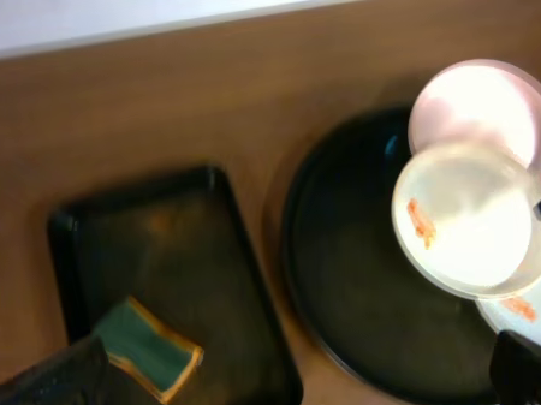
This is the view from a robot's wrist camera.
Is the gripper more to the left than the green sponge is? No.
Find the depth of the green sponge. 14.4 inches, roughly.
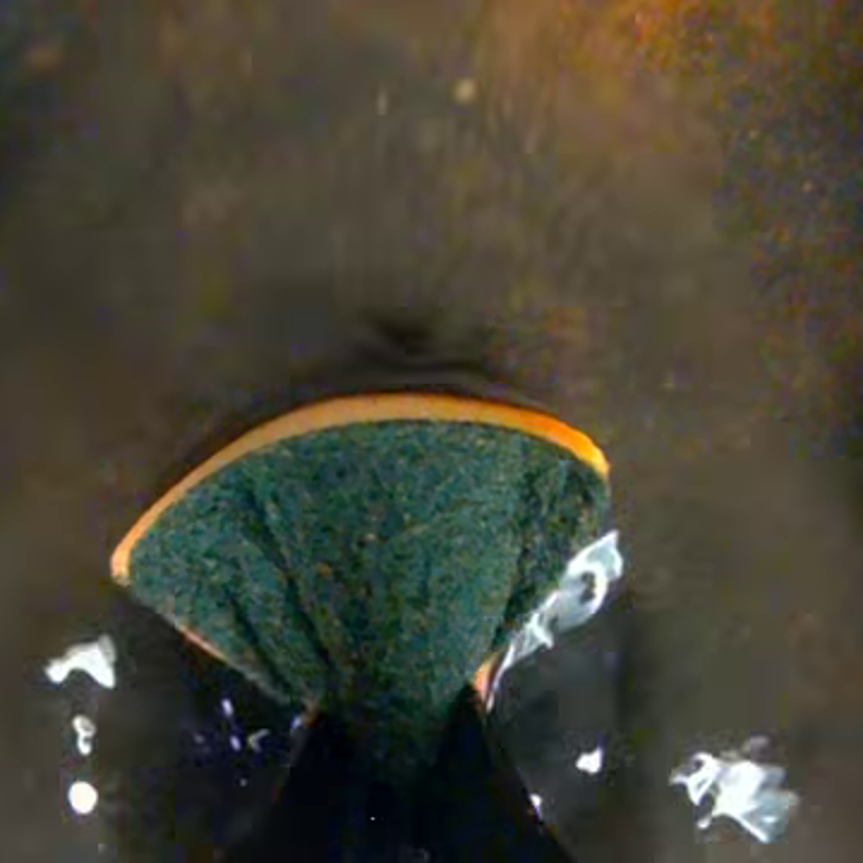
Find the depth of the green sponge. 3.6 inches, roughly.
